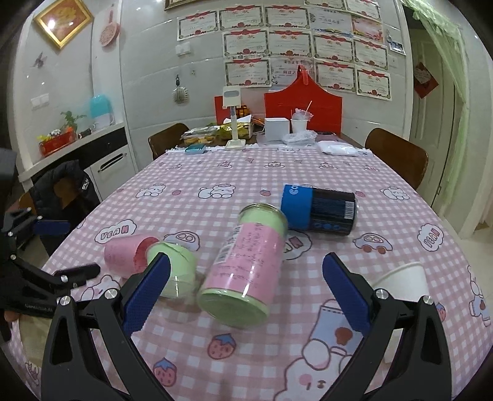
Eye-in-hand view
### Does a rightward nudge carry the red board @ (326, 107) toward the centre or away from the centre of the image?
[1] toward the centre
[2] away from the centre
2

### Is it true that the part of the red board @ (326, 107) is anywhere but the left half of the image?
[1] no
[2] yes
2

